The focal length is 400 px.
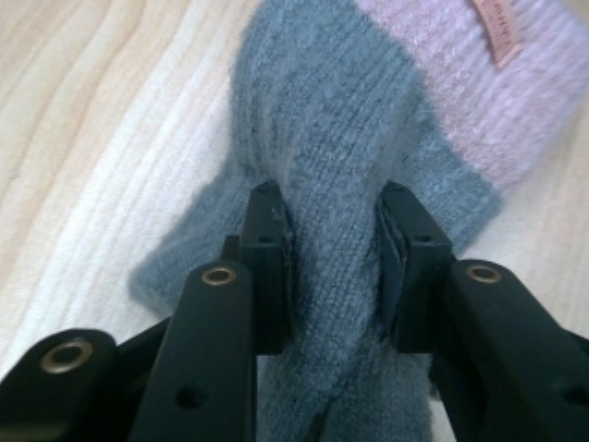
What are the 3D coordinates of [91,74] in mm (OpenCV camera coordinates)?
(-76, -55, 149)

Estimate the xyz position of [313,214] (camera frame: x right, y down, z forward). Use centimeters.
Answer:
(0.5, -0.2, 9.4)

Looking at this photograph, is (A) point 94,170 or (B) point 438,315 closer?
(B) point 438,315

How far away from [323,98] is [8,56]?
0.14 m

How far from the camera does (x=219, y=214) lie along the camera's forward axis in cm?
11.1

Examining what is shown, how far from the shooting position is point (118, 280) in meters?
0.12

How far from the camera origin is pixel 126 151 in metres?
0.14

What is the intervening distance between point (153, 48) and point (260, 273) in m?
0.11

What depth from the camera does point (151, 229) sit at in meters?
0.13

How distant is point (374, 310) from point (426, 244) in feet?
0.08

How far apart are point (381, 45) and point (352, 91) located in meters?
0.01

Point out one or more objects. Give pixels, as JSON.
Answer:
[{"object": "pink cuff", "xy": [499, 83]}]

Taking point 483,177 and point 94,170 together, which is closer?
point 483,177

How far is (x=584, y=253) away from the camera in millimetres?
125

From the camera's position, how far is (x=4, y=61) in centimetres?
15.1

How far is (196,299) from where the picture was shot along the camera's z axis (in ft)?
0.23

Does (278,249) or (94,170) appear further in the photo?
(94,170)

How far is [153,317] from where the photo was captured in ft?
0.36
